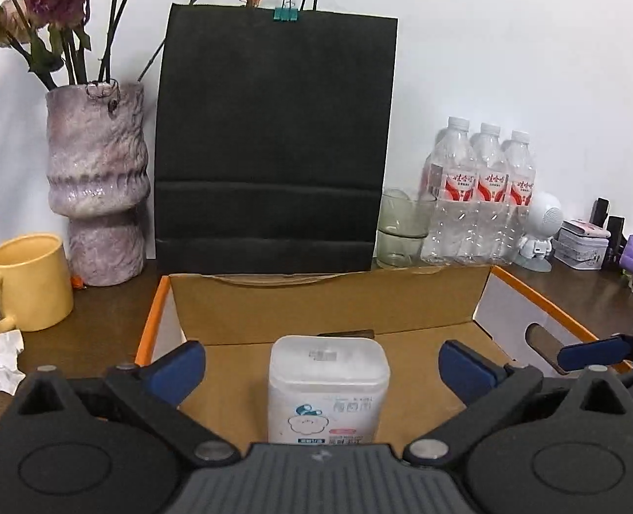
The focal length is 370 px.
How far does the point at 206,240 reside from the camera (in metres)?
0.398

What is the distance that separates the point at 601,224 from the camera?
2.036 ft

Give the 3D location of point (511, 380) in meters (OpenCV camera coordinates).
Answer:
(0.052, 0.033, 0.084)

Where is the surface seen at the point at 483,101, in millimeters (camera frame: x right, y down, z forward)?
(268, -250, 507)

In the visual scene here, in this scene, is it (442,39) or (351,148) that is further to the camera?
(442,39)

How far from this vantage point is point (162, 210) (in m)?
0.375

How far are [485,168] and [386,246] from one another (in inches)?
7.74

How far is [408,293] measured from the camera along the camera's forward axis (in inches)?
13.88

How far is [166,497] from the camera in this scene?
0.044m

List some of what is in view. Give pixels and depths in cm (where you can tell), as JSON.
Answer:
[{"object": "glass", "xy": [399, 233]}, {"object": "black paper bag", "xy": [275, 140], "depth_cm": 37.6}, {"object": "open cardboard box", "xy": [324, 308], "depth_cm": 33.5}, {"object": "yellow mug", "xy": [25, 282], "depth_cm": 27.5}]

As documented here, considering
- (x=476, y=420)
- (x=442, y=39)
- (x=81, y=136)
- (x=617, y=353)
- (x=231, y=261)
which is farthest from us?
(x=442, y=39)

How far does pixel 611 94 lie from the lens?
1.730 feet

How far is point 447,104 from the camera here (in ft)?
1.646

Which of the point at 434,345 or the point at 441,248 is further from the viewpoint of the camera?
the point at 441,248

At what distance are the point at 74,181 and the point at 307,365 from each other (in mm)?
327

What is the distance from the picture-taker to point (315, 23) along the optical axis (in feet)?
1.112

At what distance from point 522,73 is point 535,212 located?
0.792ft

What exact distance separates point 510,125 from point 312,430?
22.57 inches
